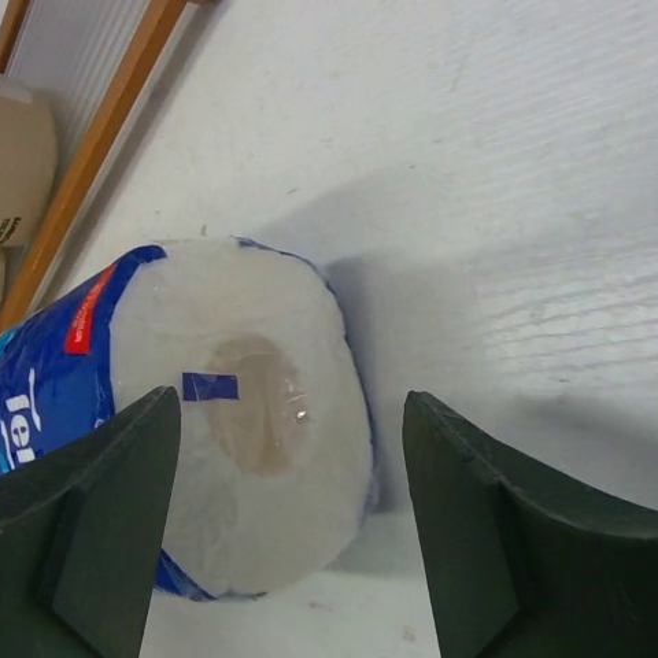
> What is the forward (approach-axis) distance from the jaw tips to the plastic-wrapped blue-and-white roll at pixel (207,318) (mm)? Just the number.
27
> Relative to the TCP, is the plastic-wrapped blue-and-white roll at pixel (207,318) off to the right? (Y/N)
N
